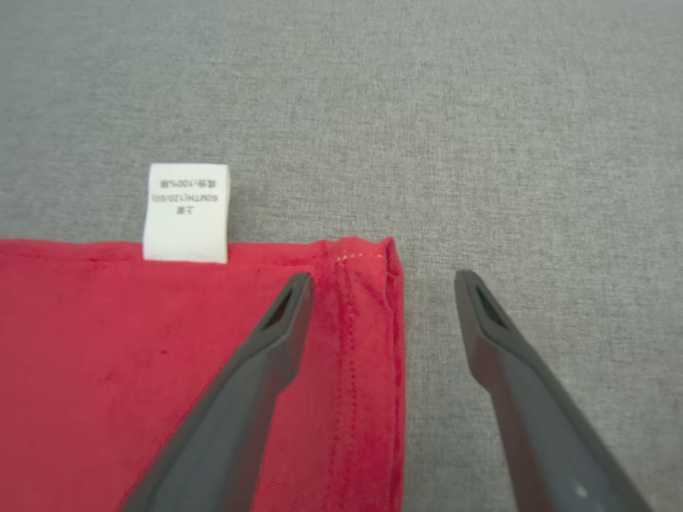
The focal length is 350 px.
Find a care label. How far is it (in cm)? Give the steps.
Pixel: (187, 185)
Edge pixels: (184, 260), (188, 164)
Apparent size = √((188 − 184)² + (260 − 164)²) = 96 px
Actual size ≈ 3.2 cm
Distance from the camera = focal length × actual size / apparent size = 350 × 3.2 / 96 = 11.7 cm
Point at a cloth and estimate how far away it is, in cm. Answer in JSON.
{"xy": [75, 337], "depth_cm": 11.0}
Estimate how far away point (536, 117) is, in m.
0.155
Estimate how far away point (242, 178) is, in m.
0.137
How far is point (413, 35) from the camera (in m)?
0.174
